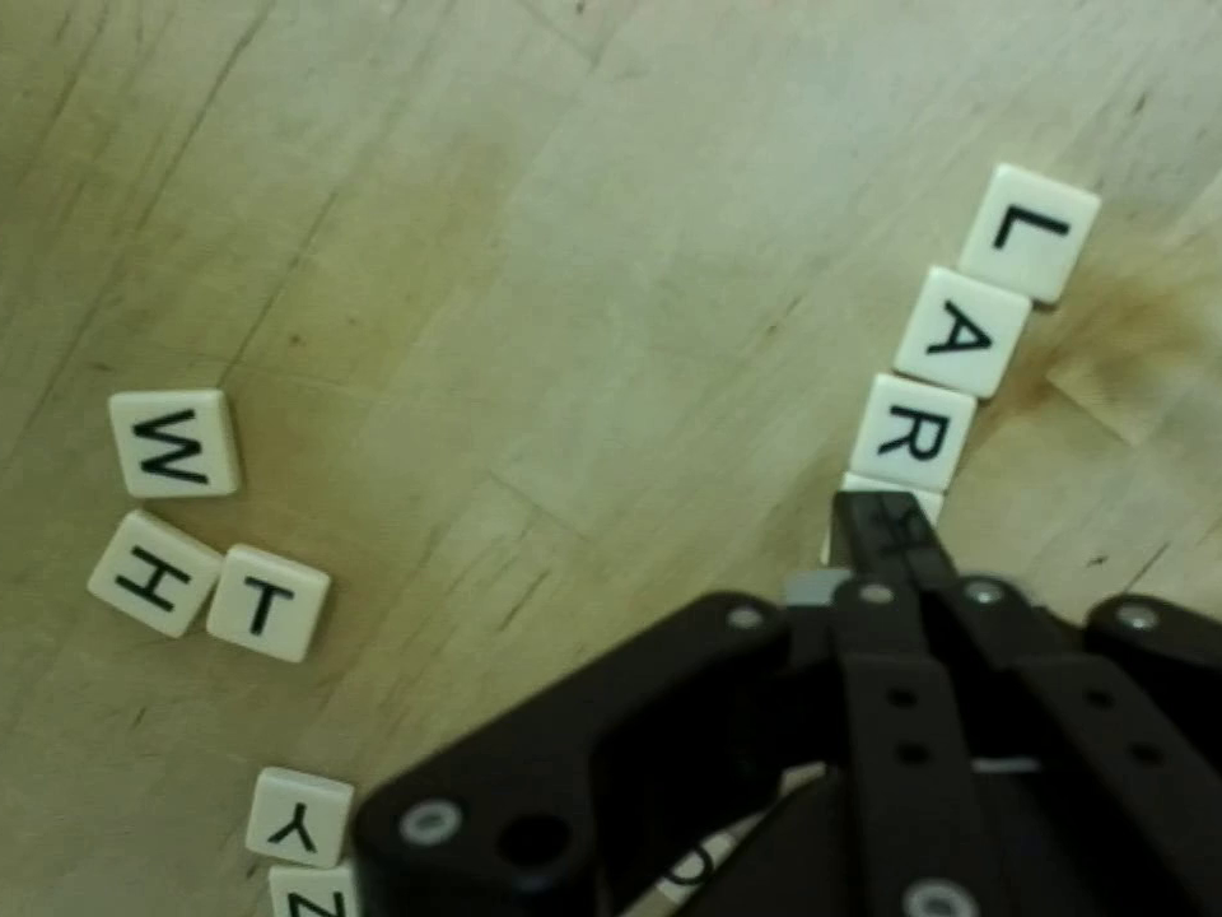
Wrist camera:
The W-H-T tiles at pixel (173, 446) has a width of 2.0 cm.
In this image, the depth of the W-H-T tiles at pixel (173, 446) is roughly 16.4 cm.
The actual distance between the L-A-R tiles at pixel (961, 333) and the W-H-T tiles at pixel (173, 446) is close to 13.9 cm.
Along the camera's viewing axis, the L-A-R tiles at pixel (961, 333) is 16.1 cm out.
